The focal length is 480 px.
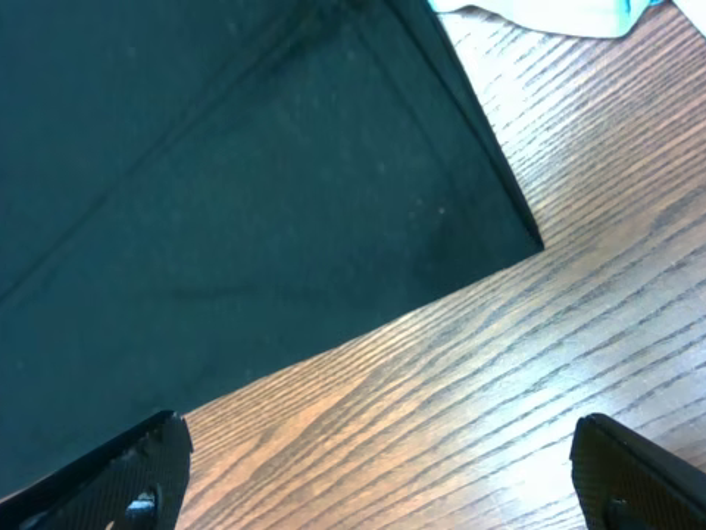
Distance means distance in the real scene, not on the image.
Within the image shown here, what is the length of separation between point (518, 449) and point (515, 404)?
0.082 ft

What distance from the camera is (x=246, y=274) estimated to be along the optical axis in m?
0.256

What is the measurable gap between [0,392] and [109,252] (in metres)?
0.161

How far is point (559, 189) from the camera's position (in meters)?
0.194

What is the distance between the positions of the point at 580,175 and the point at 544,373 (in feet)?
0.296

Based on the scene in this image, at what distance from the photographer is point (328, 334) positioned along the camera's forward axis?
0.248m

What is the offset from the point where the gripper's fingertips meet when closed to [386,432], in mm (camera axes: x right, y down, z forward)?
(13, 54, 158)

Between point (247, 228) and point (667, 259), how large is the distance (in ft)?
0.634

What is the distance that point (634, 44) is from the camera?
17.3 cm

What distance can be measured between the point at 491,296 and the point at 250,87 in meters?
0.150

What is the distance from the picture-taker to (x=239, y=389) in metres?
0.279

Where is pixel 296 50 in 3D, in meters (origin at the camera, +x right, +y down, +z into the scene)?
(-0.025, -0.097, 0.218)

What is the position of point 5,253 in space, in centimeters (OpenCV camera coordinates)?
(-22.2, -0.7, 31.6)

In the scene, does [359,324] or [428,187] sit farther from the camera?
[359,324]

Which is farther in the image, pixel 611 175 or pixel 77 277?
pixel 77 277

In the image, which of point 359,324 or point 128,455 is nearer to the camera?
point 128,455

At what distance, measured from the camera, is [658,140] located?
0.582 feet

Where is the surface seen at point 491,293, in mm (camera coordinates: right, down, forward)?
(64, 13, 215)

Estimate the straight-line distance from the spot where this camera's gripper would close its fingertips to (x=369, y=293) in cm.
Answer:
14.1

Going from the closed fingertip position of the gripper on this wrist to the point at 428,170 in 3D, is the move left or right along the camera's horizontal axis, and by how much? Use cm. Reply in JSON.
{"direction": "right", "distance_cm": 2.9}

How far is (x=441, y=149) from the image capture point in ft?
0.676

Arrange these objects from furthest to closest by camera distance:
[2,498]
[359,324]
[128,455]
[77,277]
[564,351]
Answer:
1. [2,498]
2. [77,277]
3. [359,324]
4. [564,351]
5. [128,455]

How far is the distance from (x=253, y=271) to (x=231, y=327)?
37 millimetres

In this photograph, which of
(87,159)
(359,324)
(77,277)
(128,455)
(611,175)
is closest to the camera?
(128,455)

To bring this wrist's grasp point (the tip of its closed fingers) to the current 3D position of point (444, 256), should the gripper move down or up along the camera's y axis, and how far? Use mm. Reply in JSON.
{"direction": "up", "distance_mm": 38}

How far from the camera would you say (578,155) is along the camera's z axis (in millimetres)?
188

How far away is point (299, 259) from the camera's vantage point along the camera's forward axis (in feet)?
0.799
